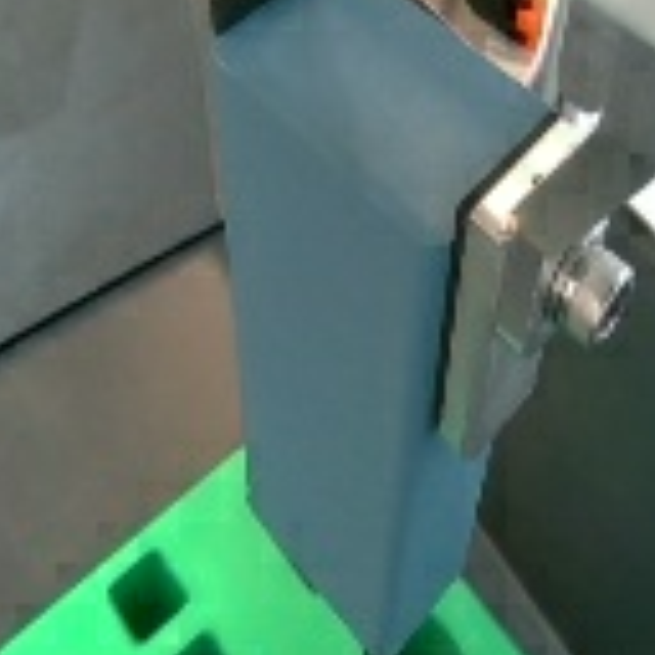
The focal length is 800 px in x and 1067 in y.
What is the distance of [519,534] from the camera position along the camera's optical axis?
401mm

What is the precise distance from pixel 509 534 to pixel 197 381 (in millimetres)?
187

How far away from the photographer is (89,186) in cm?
49.0

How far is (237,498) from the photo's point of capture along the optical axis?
1.197 ft

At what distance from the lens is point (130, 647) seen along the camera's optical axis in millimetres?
325

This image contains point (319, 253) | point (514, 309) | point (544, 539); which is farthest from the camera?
point (544, 539)

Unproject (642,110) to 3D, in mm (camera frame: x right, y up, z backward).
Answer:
(39, 20, -101)

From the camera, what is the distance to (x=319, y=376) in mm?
150

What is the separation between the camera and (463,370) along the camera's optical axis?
127mm

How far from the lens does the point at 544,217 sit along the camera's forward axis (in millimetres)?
110

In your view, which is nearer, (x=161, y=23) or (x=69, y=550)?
(x=69, y=550)

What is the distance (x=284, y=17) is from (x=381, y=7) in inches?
0.66

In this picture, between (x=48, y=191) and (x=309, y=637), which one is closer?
(x=309, y=637)

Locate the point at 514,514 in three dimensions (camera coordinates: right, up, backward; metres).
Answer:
(0.095, -0.072, -0.402)

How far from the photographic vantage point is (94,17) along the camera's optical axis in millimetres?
497

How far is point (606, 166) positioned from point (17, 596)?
35.8cm

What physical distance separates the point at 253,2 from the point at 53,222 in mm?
369

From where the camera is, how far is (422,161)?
122 mm

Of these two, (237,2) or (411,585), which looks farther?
(411,585)

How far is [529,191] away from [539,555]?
12.14 inches

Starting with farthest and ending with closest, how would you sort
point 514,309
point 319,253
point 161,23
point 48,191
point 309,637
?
point 161,23 > point 48,191 > point 309,637 > point 319,253 > point 514,309

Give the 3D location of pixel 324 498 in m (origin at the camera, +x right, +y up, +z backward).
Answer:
(0.000, -0.027, -0.166)
